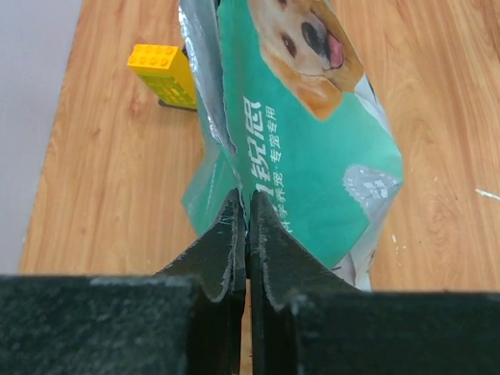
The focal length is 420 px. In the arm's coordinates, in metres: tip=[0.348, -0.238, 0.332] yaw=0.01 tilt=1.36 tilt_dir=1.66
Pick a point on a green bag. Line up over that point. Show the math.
Green bag: at (300, 143)
Going straight down, the gripper lands at: (359, 301)
Offset right in the picture ~ 0.008 m (as if seen from straight overhead; perspective puts the point's pixel left of the landing spot)
Offset up in the picture ~ 0.045 m
Picture right, in the arm's axes = (cos(yaw), sin(yaw)) = (cos(0.01), sin(0.01)) = (1.000, 0.010)
Picture up, in the arm's axes = (-sin(yaw), cos(yaw)) = (-0.010, 1.000)
Move = offset right * picture right + offset up * picture up = 0.008 * (1.000, 0.010) + 0.045 * (-0.010, 1.000) = (0.008, 0.045) m
Target = tip + move = (0.348, -0.238) + (0.008, 0.045) = (0.356, -0.193) m
Distance to move = sqrt(0.008**2 + 0.045**2) = 0.046 m
Lined up before moving (within 0.02 m)? 0.046 >= 0.02, so no
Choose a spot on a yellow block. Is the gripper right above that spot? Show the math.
Yellow block: at (159, 62)
Going straight down, the gripper lands at: (359, 301)
Offset right in the picture ~ -0.190 m
Offset up in the picture ~ 0.262 m
Picture right, in the arm's axes = (cos(yaw), sin(yaw)) = (cos(0.01), sin(0.01)) = (1.000, 0.010)
Picture up, in the arm's axes = (-sin(yaw), cos(yaw)) = (-0.010, 1.000)
Move = offset right * picture right + offset up * picture up = -0.190 * (1.000, 0.010) + 0.262 * (-0.010, 1.000) = (-0.193, 0.260) m
Target = tip + move = (0.348, -0.238) + (-0.193, 0.260) = (0.155, 0.022) m
Distance to move = sqrt((-0.193)**2 + 0.260**2) = 0.324 m
Lined up (within 0.02 m)? 0.324 >= 0.02, so no
